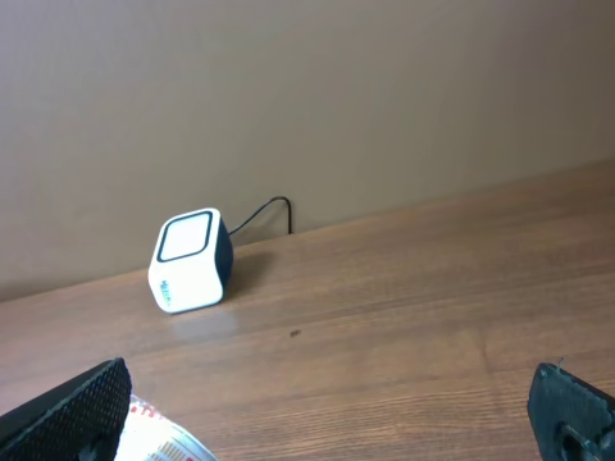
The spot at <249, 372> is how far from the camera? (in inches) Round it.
16
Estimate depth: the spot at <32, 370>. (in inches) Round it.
20
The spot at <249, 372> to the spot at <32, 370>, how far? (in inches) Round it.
12
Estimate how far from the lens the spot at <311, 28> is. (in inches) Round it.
21
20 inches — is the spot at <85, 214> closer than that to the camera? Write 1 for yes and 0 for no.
0
